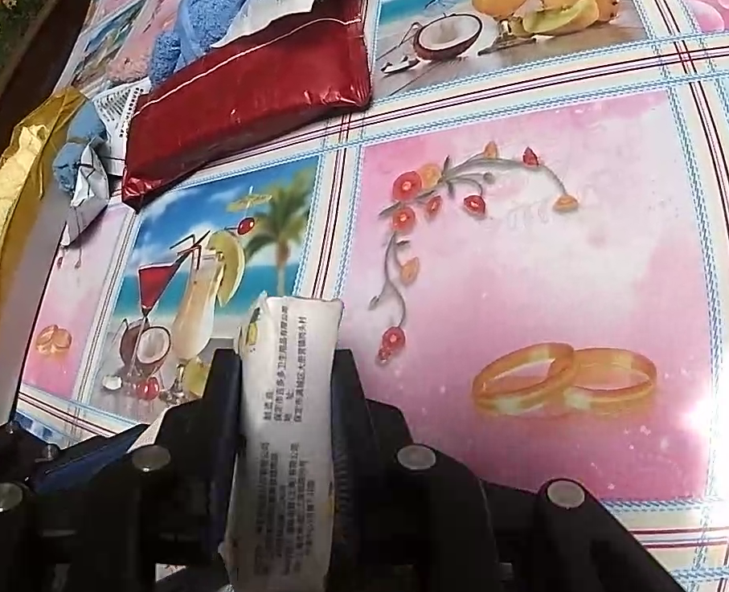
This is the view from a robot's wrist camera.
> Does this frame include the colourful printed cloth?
Yes.
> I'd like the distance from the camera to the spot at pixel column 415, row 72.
About 19.8 cm.
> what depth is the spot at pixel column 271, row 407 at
About 10.8 cm.
